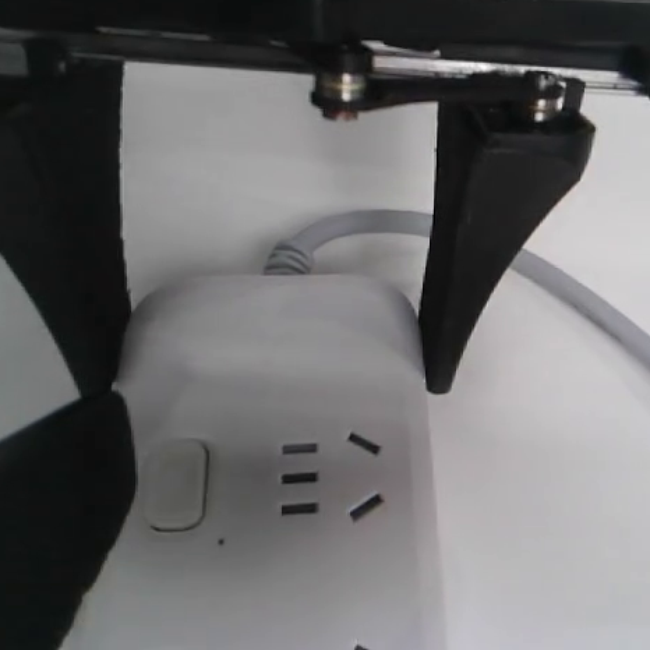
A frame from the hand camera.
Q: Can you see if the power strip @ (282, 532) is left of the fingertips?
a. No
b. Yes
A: b.
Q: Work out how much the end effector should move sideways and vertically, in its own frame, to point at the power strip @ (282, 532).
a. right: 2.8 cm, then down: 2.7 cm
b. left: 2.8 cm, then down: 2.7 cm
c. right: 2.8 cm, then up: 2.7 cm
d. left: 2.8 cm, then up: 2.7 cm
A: b.
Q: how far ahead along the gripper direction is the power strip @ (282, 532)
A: 1.9 cm.
